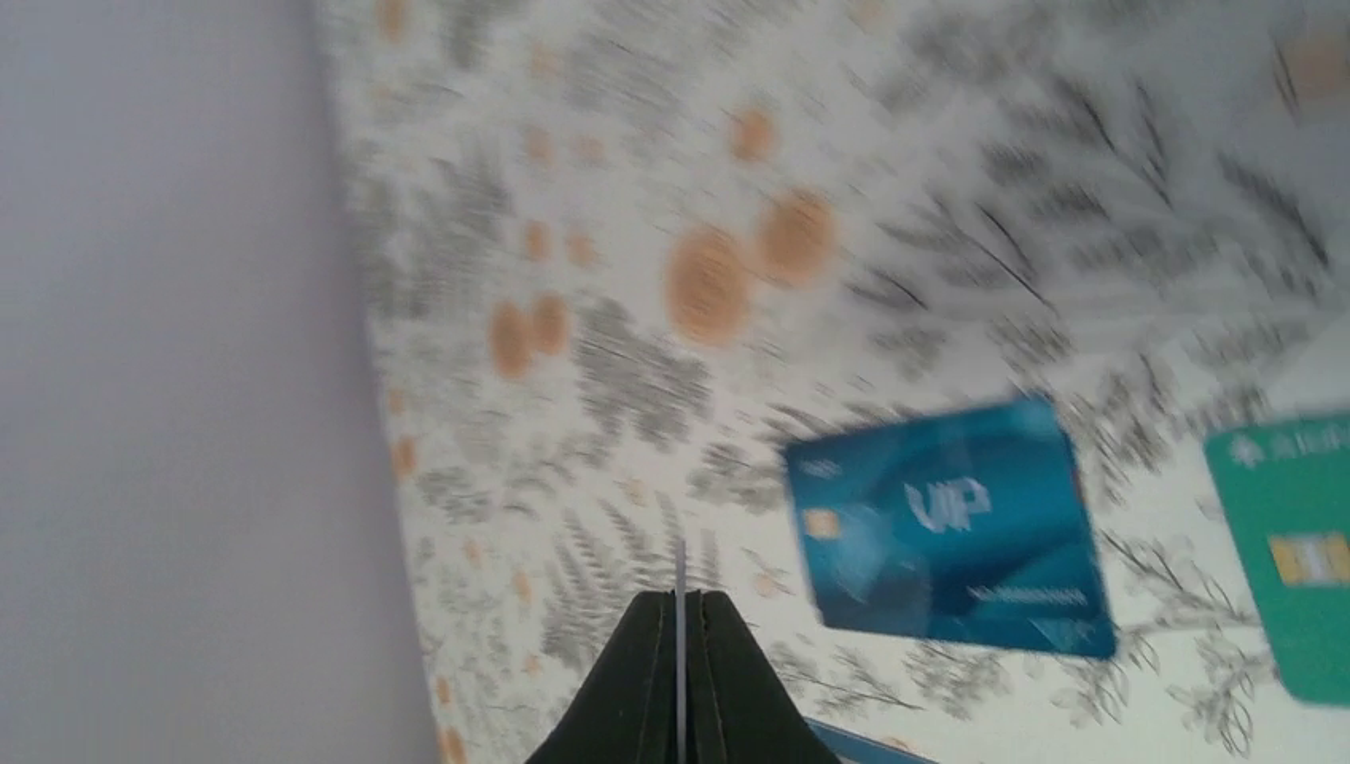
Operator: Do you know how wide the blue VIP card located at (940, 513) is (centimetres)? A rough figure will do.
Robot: 6 centimeters.
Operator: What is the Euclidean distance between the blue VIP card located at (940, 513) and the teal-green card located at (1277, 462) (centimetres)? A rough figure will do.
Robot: 7 centimeters.
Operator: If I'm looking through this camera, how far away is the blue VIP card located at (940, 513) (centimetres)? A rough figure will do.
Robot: 18 centimeters.
